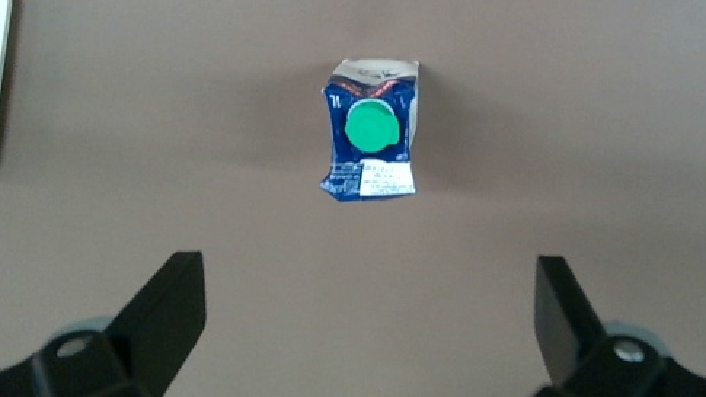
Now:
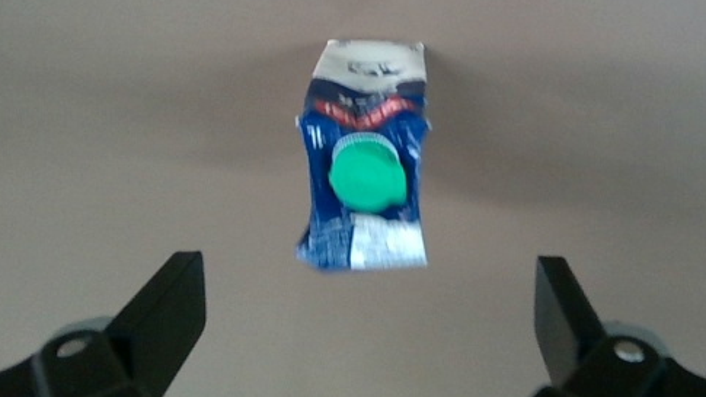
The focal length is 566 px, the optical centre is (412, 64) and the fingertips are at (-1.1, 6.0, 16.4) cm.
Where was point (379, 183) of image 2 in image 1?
[380, 132]
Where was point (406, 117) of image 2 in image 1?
[400, 88]
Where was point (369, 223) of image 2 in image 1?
[373, 165]
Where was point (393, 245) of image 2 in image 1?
[391, 180]
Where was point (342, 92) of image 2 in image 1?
[354, 83]
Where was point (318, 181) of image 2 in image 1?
[337, 132]
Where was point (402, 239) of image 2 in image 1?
[398, 175]
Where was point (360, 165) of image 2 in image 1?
[367, 119]
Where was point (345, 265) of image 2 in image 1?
[356, 193]
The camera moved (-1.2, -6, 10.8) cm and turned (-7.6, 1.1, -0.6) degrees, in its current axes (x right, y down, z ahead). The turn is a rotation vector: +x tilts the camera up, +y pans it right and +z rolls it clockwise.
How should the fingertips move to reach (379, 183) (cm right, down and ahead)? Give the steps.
In image 1: (380, 132)
Lens distortion: small
Corrected for the turn = (380, 132) rotated by (7.6, -1.1, 0.6) degrees = (369, 56)
Disparity in y = 56 - 183 = -127 px
Pixels from centre = 56 - 64 = -8 px
Depth = (focal length * move down - pixels from centre * move ahead) / disparity = (566 * (-6) - (-8) * 10.8) / (-127) = (-3396 - (-86.4)) / (-127) = -3309.6 / (-127) = 26.1 cm
Right of the camera = (x - centre x) * depth / focal length = (379 - 412) * 26.1 / 566 = -1.5 cm
Down from the camera = (y - centre y) * depth / focal length = (183 - 64) * 26.1 / 566 = 5.5 cm
Offset = (right, down, depth) - fingertips = (-1.5, 5.5, 26.1) - (-1.1, 6.0, 16.4) = (-0.4, -0.5, 9.7) cm
Is that point where the fingertips would close? no
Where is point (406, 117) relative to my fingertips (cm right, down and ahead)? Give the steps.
In image 1: (400, 88)
Lens distortion: small
Corrected for the turn = (400, 88) rotated by (7.6, -1.1, 0.6) degrees = (389, 13)
Disparity in y = 13 - 117 = -104 px
Pixels from centre = 13 - 64 = -51 px
Depth = (focal length * move down - pixels from centre * move ahead) / disparity = (566 * (-6) - (-51) * 10.8) / (-104) = (-3396 - (-550.8)) / (-104) = -2845.2 / (-104) = 27.4 cm
Right of the camera = (x - centre x) * depth / focal length = (406 - 412) * 27.4 / 566 = -0.3 cm
Down from the camera = (y - centre y) * depth / focal length = (117 - 64) * 27.4 / 566 = 2.6 cm
Offset = (right, down, depth) - fingertips = (-0.3, 2.6, 27.4) - (-1.1, 6.0, 16.4) = (0.8, -3.4, 11.0) cm
Is that point where the fingertips would close? no
